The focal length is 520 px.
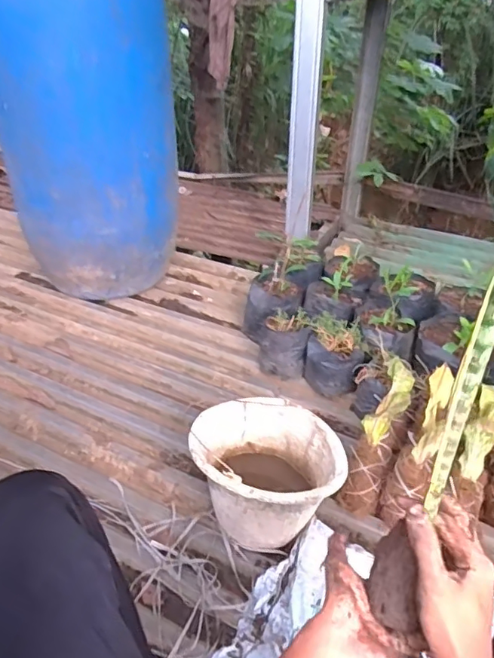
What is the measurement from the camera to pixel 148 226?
1.38 meters

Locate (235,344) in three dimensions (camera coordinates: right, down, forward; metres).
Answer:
(-0.029, 0.041, 1.341)

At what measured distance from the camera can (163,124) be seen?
1.28 metres

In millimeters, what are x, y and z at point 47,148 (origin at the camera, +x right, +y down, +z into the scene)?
(-484, -436, 1254)

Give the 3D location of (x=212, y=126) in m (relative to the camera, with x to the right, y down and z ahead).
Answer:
(-0.154, -0.902, 2.305)

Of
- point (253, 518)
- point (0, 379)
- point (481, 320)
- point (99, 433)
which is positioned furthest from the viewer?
point (0, 379)

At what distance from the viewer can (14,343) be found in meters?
1.32

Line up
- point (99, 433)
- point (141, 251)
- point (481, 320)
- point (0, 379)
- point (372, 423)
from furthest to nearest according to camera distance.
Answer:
point (141, 251) → point (0, 379) → point (99, 433) → point (372, 423) → point (481, 320)

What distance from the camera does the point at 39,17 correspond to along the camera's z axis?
1.09 m

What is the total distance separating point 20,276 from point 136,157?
1.970ft

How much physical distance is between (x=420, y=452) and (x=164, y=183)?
90.1 centimetres

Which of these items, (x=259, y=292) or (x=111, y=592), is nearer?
(x=111, y=592)

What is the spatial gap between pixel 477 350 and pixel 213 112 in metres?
2.11

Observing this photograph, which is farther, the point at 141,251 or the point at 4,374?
the point at 141,251

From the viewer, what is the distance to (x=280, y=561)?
2.650 feet

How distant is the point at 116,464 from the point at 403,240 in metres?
1.28

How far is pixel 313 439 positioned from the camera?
2.908ft

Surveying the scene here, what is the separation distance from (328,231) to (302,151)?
2.027ft

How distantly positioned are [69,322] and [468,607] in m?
1.22

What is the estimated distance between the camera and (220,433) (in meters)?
0.92

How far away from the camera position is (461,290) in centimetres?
124.6

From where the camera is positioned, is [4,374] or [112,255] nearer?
[4,374]

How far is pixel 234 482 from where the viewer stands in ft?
2.47
